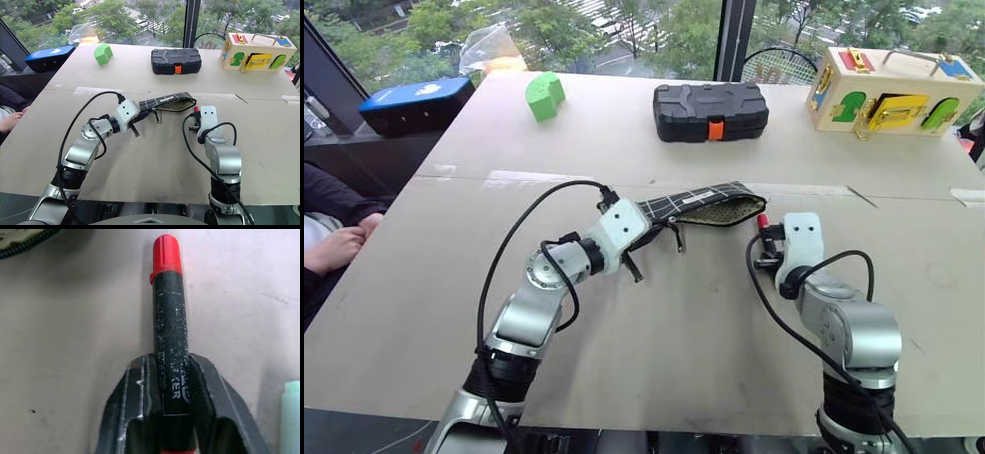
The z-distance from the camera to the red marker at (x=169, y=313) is 0.091 m.
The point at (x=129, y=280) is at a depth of 0.116 m.
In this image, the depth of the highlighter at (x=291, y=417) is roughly 0.084 m.
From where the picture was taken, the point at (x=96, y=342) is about 0.103 m away.
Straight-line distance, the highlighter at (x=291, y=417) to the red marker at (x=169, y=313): 0.074 m.
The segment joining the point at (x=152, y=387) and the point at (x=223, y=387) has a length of 0.025 m.
